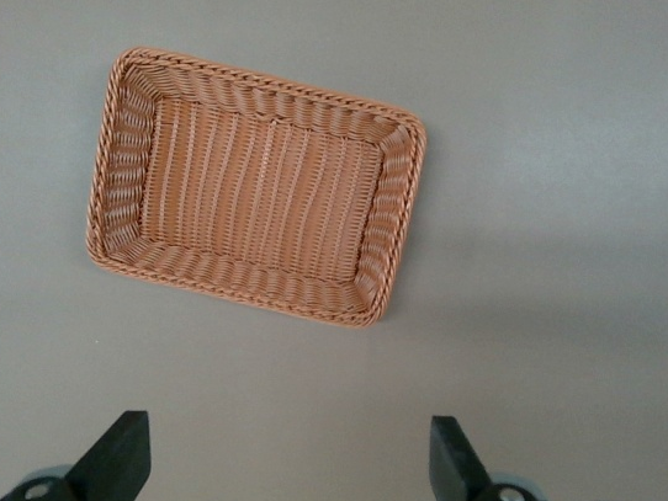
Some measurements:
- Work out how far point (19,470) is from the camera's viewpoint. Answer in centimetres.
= 60.5
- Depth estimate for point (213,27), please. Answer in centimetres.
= 55.1
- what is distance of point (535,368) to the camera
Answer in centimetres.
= 60.8
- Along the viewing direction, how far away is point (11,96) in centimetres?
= 55.2
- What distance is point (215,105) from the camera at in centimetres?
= 55.4
